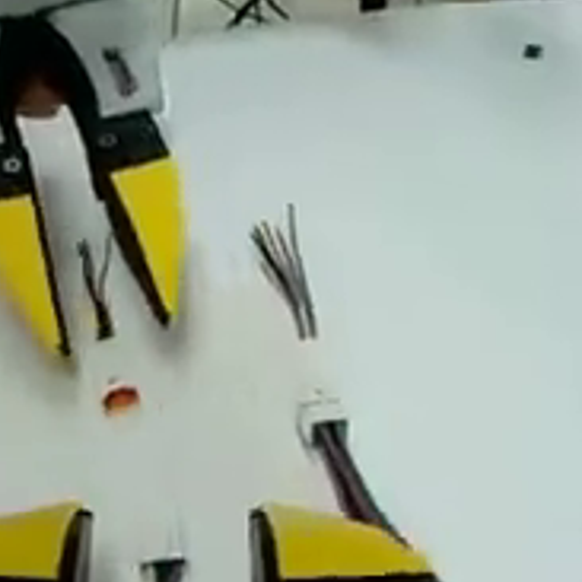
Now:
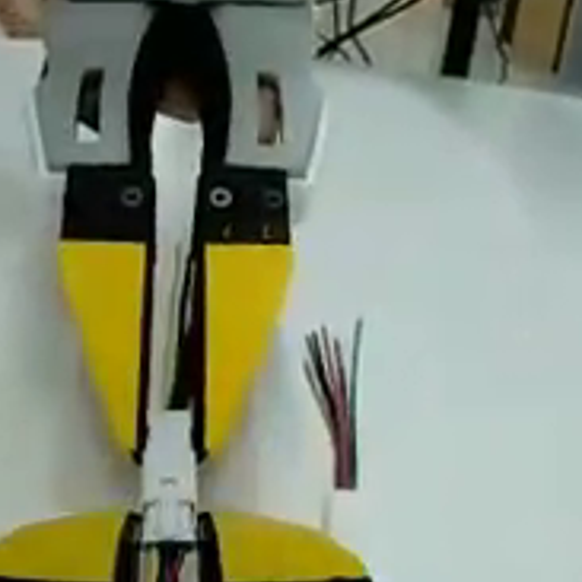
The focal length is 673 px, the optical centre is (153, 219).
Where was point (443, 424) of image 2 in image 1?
[398, 284]
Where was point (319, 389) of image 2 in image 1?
[268, 269]
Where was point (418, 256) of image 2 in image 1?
[351, 160]
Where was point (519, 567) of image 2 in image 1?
[500, 383]
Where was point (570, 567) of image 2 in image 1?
[553, 373]
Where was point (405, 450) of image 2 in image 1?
[364, 312]
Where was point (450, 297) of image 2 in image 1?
[387, 184]
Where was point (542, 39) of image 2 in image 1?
out of view
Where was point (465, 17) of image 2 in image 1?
out of view
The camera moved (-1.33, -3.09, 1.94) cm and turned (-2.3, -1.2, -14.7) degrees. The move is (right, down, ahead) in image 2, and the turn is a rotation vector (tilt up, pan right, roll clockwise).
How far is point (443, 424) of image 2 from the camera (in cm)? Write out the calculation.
Match in image 1: (398, 284)
Lens distortion: too large to triangulate
Depth by eye ~ 19.0 cm
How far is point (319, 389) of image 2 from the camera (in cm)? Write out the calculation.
Match in image 1: (268, 269)
Lens distortion: too large to triangulate
Depth by eye ~ 20.4 cm
